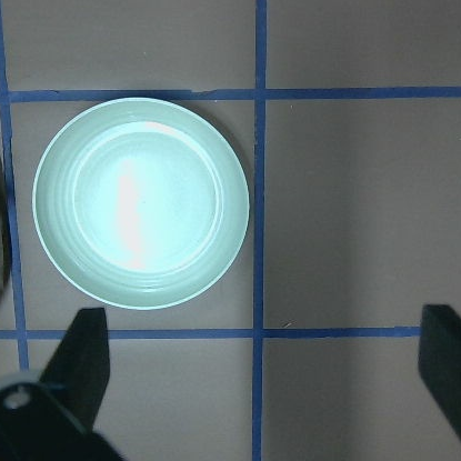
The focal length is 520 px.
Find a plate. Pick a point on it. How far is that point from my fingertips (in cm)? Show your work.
Where the fingertips would meet: pixel (263, 318), depth ≈ 15.9 cm
Plate: pixel (141, 202), depth ≈ 49.5 cm
Ahead = object depth − fingertip depth = 49.5 − 15.9 = 33.6 cm
Right of the fingertips ≈ -9.1 cm
Down from the fingertips ≈ -2.9 cm
Total distance = √(ahead² + right² + down²) = √(33.6² + (-9.1)² + (-2.9)²) = 34.9 cm
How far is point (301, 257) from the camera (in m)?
0.511
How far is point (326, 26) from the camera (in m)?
0.471
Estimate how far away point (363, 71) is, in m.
0.479
